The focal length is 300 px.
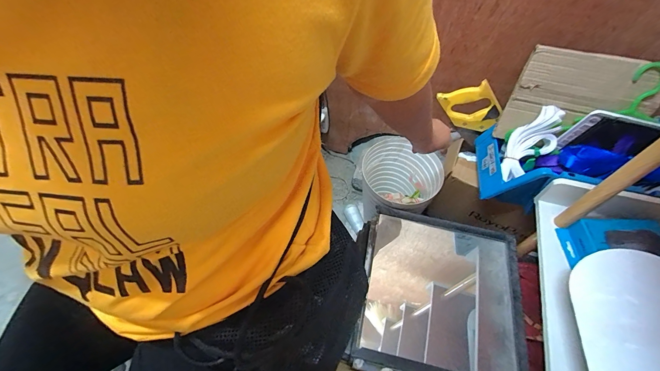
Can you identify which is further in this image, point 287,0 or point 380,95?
point 380,95

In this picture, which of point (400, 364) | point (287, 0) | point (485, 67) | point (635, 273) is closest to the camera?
point (287, 0)

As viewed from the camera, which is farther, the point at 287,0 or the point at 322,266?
the point at 322,266

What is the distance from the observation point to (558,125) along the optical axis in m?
0.66

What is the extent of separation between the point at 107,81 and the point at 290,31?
0.254ft

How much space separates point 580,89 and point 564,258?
0.35m

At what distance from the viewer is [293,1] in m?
0.12

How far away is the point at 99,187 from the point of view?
13.6 cm

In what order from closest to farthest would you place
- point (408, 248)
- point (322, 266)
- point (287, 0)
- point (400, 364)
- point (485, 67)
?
1. point (287, 0)
2. point (322, 266)
3. point (400, 364)
4. point (485, 67)
5. point (408, 248)

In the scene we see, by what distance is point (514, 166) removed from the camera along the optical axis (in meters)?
0.68

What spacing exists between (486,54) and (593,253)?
519 millimetres

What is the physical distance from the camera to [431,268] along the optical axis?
1650 millimetres

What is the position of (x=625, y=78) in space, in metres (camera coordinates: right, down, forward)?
(0.583, -0.211, 0.591)

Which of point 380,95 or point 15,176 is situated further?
point 380,95

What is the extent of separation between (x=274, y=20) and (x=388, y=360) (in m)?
0.61

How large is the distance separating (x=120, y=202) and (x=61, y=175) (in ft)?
0.09

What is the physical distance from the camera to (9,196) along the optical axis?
141mm

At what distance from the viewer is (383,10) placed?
159 millimetres

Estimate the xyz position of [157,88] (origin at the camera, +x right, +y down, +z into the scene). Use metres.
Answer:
(-0.072, -0.040, 0.124)

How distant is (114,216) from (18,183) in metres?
0.04

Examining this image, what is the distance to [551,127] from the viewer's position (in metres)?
0.67

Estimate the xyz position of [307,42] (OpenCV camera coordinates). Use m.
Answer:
(-0.010, -0.066, 0.137)

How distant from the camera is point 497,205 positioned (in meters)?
0.77
